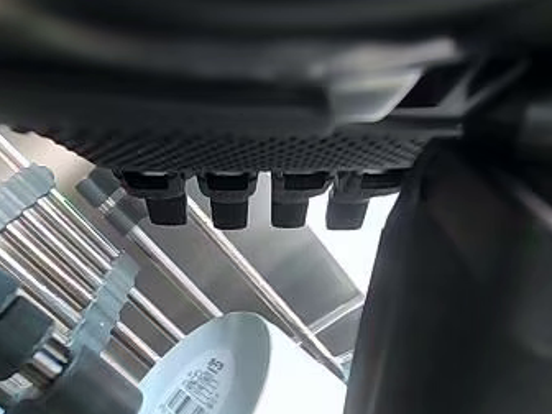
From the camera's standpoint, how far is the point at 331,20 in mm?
46

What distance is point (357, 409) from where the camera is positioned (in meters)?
0.061

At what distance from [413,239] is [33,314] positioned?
65 millimetres

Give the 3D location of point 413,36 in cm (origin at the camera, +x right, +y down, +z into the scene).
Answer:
(1.2, -1.4, 4.7)

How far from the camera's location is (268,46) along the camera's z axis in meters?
0.047

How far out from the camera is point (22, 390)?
80 millimetres

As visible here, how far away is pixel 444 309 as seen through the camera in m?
0.051

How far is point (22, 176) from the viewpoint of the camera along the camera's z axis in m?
0.172

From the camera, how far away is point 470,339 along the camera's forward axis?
49mm

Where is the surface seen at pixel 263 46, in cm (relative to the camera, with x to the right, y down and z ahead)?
(-0.1, -1.4, 4.7)

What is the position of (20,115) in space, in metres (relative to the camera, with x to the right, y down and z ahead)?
(-0.028, -0.010, 0.055)

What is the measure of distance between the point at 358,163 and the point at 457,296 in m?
0.027

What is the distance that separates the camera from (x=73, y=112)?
0.054 m

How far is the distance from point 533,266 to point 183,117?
0.038 metres

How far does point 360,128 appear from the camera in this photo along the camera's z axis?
5.9 centimetres

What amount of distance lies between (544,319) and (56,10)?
51mm

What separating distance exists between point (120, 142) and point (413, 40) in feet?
0.127

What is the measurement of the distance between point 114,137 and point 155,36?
0.074ft
